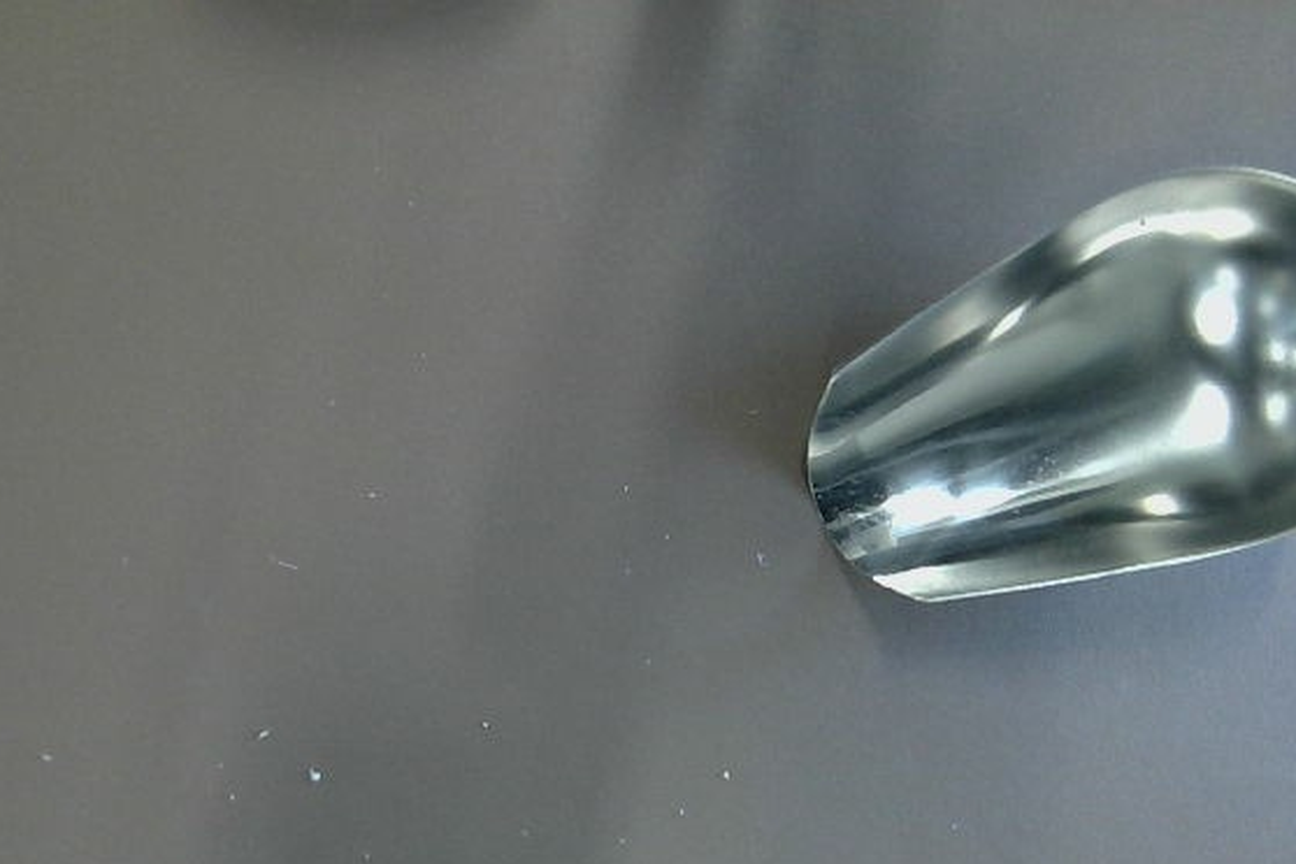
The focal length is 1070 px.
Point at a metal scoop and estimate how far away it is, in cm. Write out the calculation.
Pixel: (1113, 405)
Edges: (1054, 234), (1113, 573)
Size in the image = sqrt((1113 - 1054)**2 + (573 - 234)**2) = 344 px
Real size ~ 9.4 cm
Depth = focal length * real size / size in the image = 1070 * 9.4 / 344 = 29.2 cm
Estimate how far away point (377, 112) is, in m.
0.327
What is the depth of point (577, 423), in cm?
31.7
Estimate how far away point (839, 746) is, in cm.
30.7
